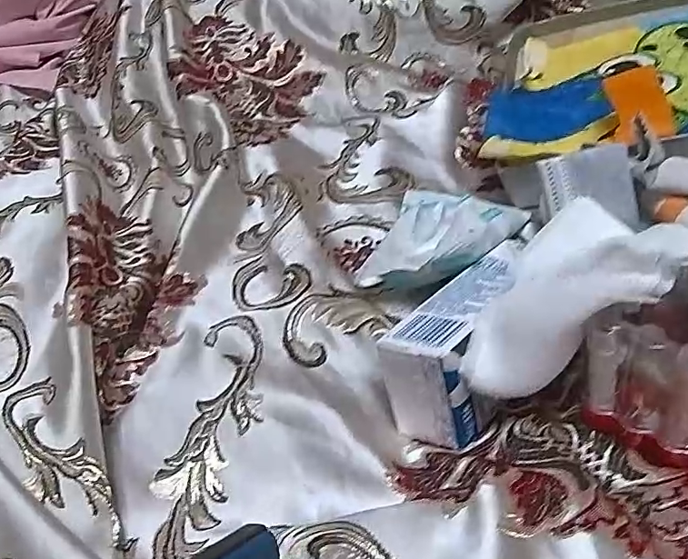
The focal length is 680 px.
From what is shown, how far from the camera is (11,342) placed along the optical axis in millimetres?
352

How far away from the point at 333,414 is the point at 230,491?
62 millimetres

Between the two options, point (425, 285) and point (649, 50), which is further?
point (649, 50)

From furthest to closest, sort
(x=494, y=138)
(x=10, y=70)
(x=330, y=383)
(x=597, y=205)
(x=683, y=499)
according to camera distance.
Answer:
(x=10, y=70) → (x=494, y=138) → (x=330, y=383) → (x=597, y=205) → (x=683, y=499)

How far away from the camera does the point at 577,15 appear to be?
59.6cm

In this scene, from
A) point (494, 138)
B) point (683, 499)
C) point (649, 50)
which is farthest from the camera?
point (649, 50)

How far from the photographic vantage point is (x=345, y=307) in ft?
1.216

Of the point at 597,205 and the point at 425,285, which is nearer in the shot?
the point at 597,205

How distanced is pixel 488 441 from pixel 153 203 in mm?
319

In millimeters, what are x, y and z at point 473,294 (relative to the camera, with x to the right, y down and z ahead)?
(61, 7, 319)

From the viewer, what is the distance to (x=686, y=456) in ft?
0.809

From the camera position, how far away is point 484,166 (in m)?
0.513

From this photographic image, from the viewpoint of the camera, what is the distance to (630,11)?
22.80 inches

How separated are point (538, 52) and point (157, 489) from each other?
1.674 ft

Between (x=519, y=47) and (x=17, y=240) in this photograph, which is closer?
(x=17, y=240)

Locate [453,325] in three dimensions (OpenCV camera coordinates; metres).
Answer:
(0.048, 0.020, 0.297)

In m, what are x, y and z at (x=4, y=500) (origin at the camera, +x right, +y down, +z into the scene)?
(-0.148, 0.085, 0.252)

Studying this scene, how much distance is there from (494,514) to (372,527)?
0.044 m

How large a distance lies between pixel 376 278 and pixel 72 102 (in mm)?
473

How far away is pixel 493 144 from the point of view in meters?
0.468

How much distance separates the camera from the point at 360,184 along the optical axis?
1.646 ft

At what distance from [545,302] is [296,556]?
5.49 inches

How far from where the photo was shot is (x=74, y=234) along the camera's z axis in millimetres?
395
